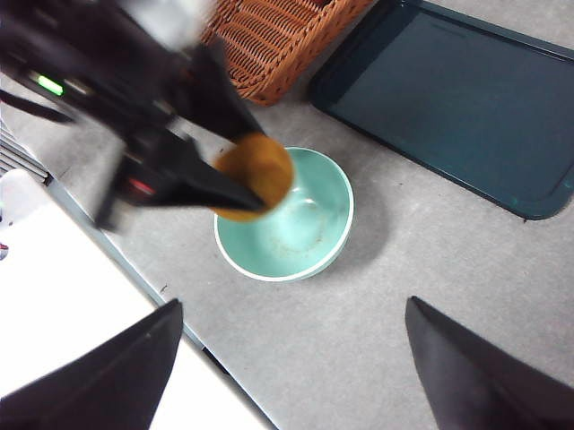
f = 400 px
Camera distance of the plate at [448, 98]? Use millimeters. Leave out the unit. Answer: 386
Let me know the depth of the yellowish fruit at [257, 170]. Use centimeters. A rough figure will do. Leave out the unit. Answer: 25
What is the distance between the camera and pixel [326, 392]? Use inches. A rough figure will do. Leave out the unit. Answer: 13
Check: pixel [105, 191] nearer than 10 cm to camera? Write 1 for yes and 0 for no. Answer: 0
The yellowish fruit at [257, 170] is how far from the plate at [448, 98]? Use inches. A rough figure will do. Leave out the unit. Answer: 9
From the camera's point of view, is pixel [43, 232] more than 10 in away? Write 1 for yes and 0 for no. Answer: 1
